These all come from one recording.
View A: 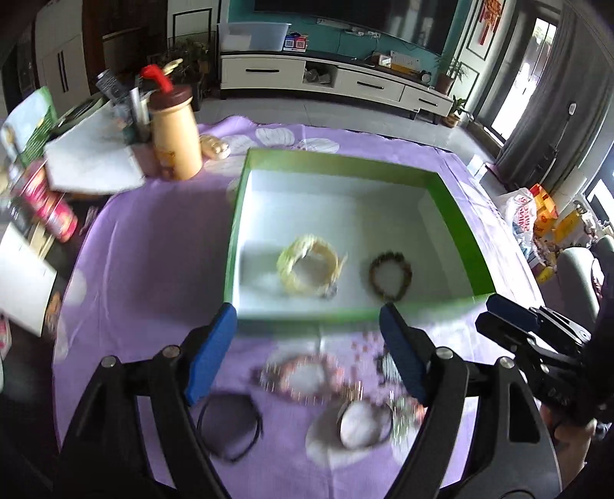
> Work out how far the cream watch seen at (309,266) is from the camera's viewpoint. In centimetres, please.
about 26.2cm
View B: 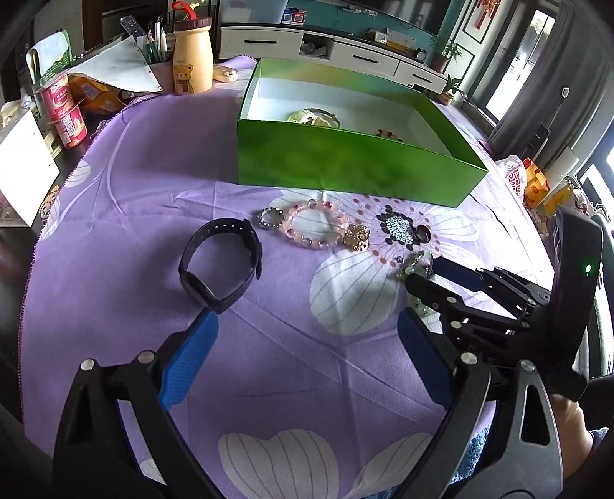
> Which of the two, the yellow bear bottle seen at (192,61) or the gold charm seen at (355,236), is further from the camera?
the yellow bear bottle
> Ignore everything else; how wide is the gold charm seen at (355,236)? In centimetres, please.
about 2.3cm
